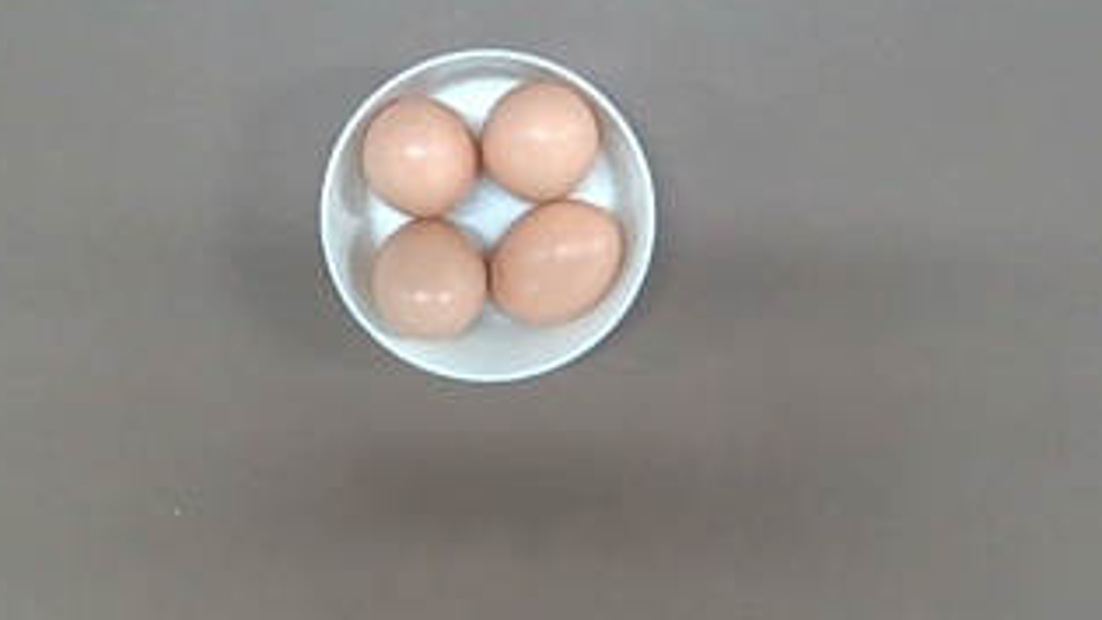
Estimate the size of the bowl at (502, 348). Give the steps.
True span ≈ 12.1 cm
Edges: (323, 215), (655, 215)
Span in the image = 655 - 323 = 332 px
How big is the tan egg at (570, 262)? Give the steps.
True span ≈ 4.6 cm
Edges: (491, 262), (617, 262)
Span in the image = 617 - 491 = 126 px
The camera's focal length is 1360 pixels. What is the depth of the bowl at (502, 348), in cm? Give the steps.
Distance from the camera = focal length × true span / span in the image = 1360 × 12.1 / 332 = 49.6 cm
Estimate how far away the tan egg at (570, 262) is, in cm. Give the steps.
Distance from the camera = focal length × true span / span in the image = 1360 × 4.6 / 126 = 49.7 cm
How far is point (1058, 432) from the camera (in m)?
0.55
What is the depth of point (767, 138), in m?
0.52
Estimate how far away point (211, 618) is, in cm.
57.8
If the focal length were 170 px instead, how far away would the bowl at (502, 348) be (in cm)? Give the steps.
Distance from the camera = focal length × true span / span in the image = 170 × 12.1 / 332 = 6.2 cm
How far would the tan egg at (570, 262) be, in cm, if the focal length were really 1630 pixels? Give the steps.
Distance from the camera = focal length × true span / span in the image = 1630 × 4.6 / 126 = 59.5 cm
